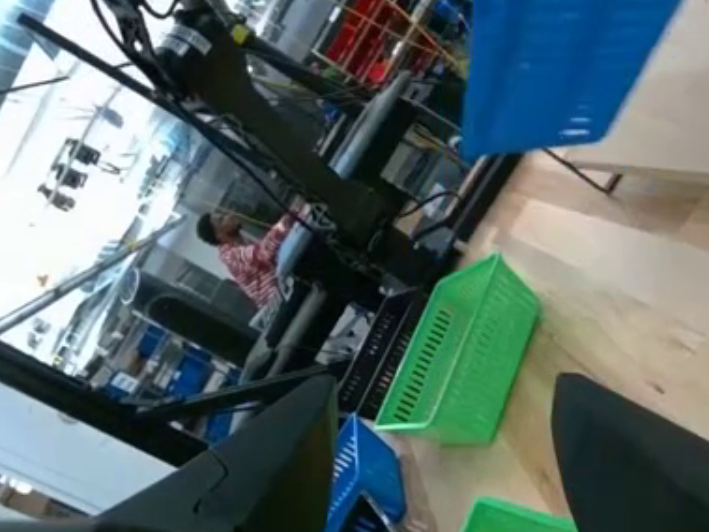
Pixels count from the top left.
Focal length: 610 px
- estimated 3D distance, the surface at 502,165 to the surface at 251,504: 0.764 m
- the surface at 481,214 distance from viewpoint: 0.786 m
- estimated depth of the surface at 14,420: 3.944 m
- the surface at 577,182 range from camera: 0.578 m
